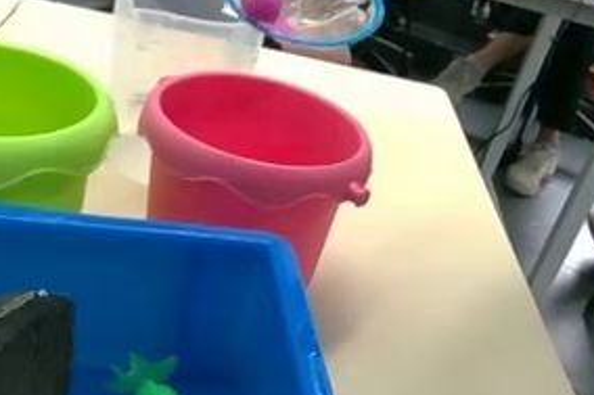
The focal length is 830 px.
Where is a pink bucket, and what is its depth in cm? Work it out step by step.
Pixel: (252, 170)
Edges: (140, 118), (343, 200)
Apparent size = sqrt((343 - 140)**2 + (200 - 118)**2) = 219 px
Physical size ~ 9.8 cm
Distance = focal length * physical size / apparent size = 830 * 9.8 / 219 = 37.1 cm
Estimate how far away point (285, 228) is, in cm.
37.2
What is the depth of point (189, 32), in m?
0.451
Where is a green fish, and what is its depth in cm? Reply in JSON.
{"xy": [145, 379], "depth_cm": 32.3}
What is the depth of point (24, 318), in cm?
8.3
